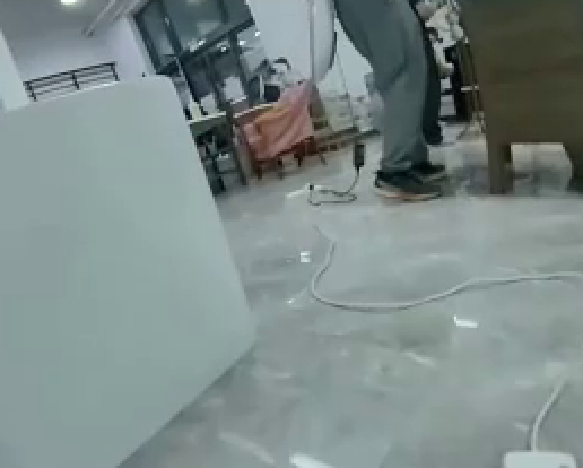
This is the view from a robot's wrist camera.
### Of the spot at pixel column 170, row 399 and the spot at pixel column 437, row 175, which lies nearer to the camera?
The spot at pixel column 170, row 399.

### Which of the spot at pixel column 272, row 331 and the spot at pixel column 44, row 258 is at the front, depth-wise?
The spot at pixel column 44, row 258.

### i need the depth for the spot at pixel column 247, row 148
3734 mm.

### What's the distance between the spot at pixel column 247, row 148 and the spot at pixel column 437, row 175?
2298 mm.

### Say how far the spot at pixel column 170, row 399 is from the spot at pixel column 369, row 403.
346 mm.

